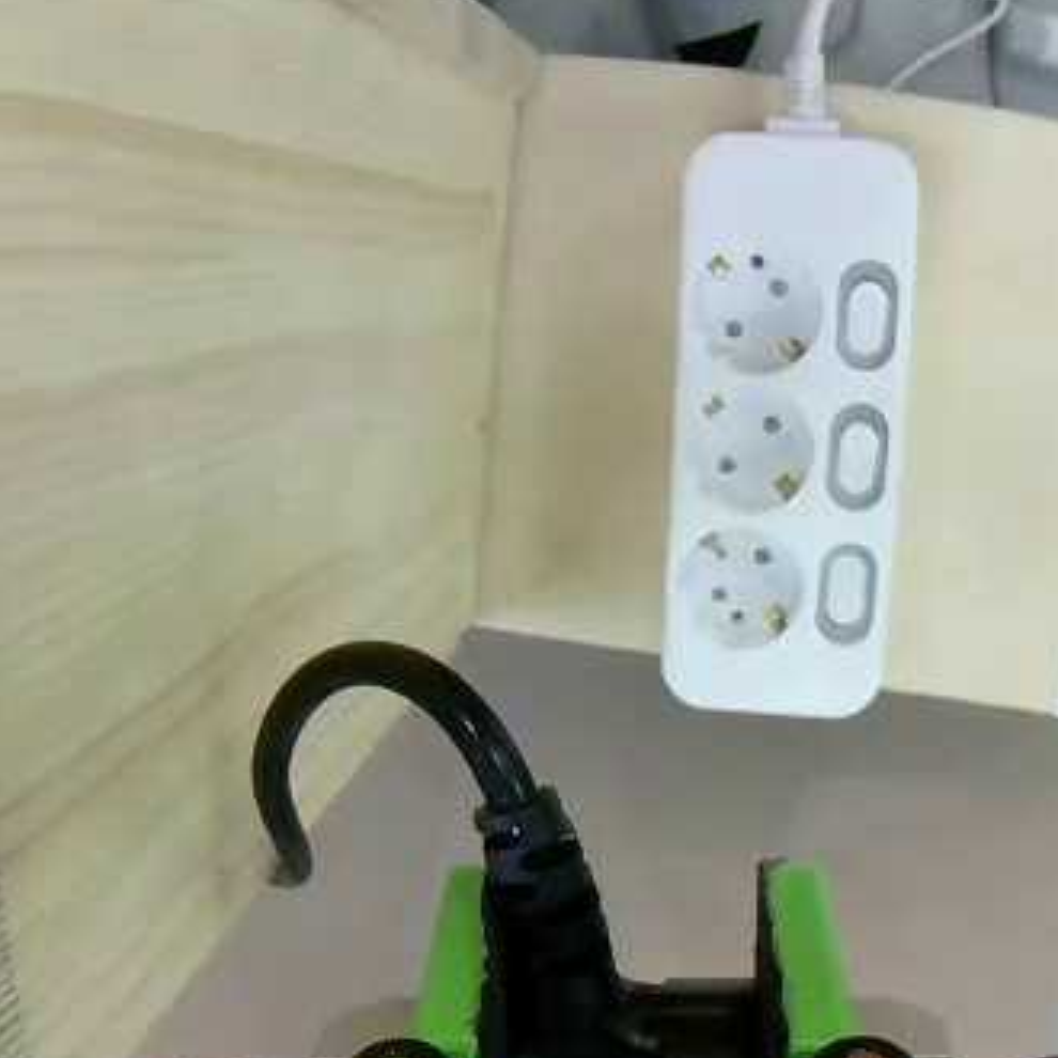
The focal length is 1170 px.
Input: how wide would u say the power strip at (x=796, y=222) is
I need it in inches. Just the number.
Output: 2.6
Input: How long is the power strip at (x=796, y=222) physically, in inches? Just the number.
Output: 7.0
